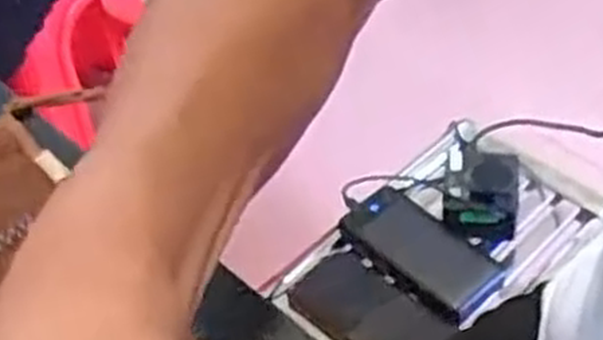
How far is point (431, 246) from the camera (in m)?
0.868
